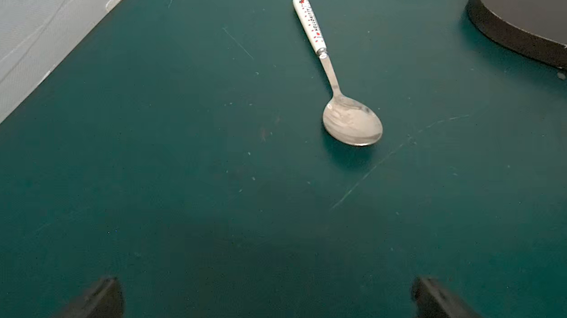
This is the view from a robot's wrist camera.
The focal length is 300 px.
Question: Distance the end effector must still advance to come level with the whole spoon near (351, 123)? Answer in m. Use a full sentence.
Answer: The whole spoon near (351, 123) lies ahead of the gripper tips, along the gripper axis, by 0.111 m.

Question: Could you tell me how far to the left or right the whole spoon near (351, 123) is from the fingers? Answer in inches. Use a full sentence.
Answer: The sideways correction needed to align the end effector with the whole spoon near (351, 123) is 2.1 in to the right.

